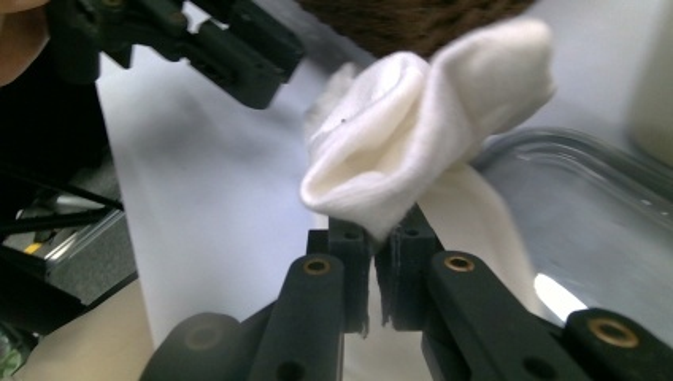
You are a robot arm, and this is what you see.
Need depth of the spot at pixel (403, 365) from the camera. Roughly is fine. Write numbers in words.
One hundred twenty-three millimetres.
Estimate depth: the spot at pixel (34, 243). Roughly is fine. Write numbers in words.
One thousand four hundred eleven millimetres.
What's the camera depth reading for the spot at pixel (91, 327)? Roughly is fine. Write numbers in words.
Three hundred one millimetres.
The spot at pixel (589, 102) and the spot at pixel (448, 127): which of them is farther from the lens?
The spot at pixel (589, 102).
